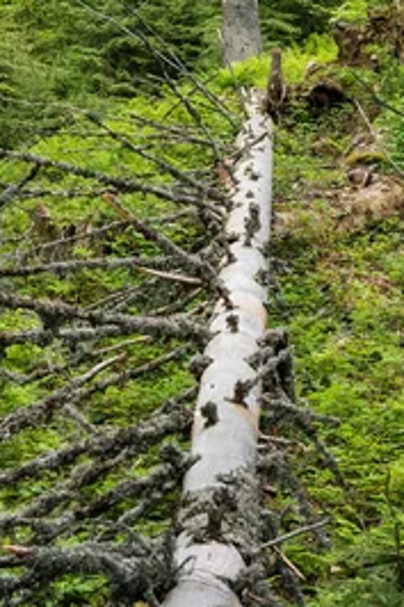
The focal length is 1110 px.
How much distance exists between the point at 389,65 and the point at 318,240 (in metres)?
3.28

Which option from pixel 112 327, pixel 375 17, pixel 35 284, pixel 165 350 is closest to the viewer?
pixel 112 327

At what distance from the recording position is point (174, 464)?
4237mm

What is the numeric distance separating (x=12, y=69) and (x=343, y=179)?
235 inches

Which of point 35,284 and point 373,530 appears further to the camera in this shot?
point 35,284

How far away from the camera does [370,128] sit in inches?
419

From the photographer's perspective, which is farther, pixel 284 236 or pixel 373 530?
pixel 284 236

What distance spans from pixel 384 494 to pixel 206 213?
122 inches

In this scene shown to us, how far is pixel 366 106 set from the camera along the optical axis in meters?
11.6

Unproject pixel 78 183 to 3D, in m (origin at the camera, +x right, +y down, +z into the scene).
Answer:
(-1.09, -1.07, 9.96)

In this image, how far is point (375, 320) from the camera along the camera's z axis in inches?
306

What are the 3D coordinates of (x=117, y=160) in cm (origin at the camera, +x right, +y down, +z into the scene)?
(-80, -136, 1059)

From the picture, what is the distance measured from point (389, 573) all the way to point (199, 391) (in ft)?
4.06

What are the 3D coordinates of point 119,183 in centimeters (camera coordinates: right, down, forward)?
(-53, -78, 725)

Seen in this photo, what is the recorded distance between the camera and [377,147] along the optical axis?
10.4 m

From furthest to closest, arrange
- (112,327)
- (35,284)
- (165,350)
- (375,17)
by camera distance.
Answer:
(375,17) → (35,284) → (165,350) → (112,327)

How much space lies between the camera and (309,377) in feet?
23.0

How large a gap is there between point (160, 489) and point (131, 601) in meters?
1.21

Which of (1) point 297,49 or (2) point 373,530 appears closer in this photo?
(2) point 373,530

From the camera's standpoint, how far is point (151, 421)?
497cm

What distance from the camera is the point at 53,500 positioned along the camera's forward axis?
4.26m

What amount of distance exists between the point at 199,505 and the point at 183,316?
8.32 feet

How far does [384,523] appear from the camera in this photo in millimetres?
5016
